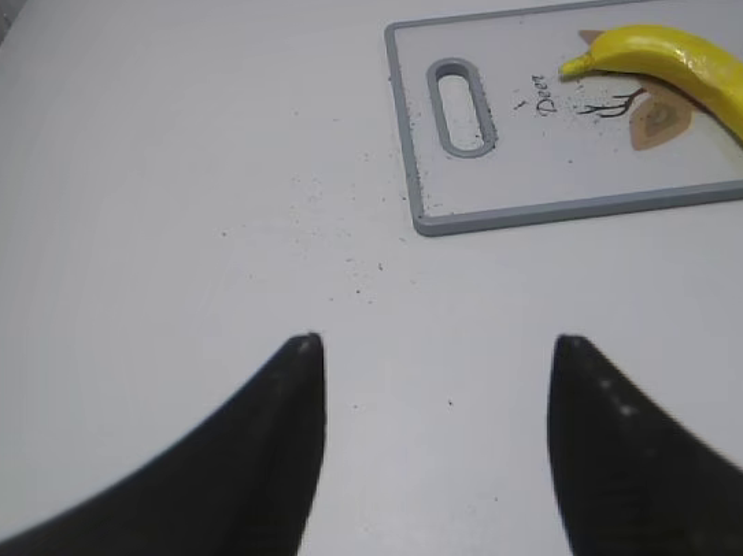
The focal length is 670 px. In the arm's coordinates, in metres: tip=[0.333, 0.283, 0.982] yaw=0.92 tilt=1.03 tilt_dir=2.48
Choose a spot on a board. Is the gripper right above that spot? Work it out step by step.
Board: pixel (407, 133)
Spot straight below the gripper: below the image
Offset right in the image: about -0.014 m
Offset up in the image: about 0.296 m
Image right, in the arm's axes = (cos(yaw), sin(yaw)) = (cos(0.92), sin(0.92)) = (0.606, 0.796)
Image up, in the arm's axes = (-sin(yaw), cos(yaw)) = (-0.796, 0.606)
Move = offset right * image right + offset up * image up = -0.014 * (0.606, 0.796) + 0.296 * (-0.796, 0.606) = (-0.244, 0.168) m
New position = tip + move = (0.333, 0.283) + (-0.244, 0.168) = (0.089, 0.451) m
Length of the move = sqrt((-0.244)^2 + 0.168^2) = 0.296 m
Lined up (within 0.02 m)? 0.296 >= 0.02, so no
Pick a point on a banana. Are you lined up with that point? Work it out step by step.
Banana: pixel (717, 91)
Spot straight below the gripper: below the image
Offset right in the image: about 0.199 m
Offset up in the image: about 0.306 m
Image right, in the arm's axes = (cos(yaw), sin(yaw)) = (cos(0.92), sin(0.92)) = (0.606, 0.796)
Image up, in the arm's axes = (-sin(yaw), cos(yaw)) = (-0.796, 0.606)
Move = offset right * image right + offset up * image up = 0.199 * (0.606, 0.796) + 0.306 * (-0.796, 0.606) = (-0.123, 0.344) m
New position = tip + move = (0.333, 0.283) + (-0.123, 0.344) = (0.210, 0.627) m
Length of the move = sqrt((-0.123)^2 + 0.344^2) = 0.365 m
Lined up (within 0.02 m)? 0.365 >= 0.02, so no
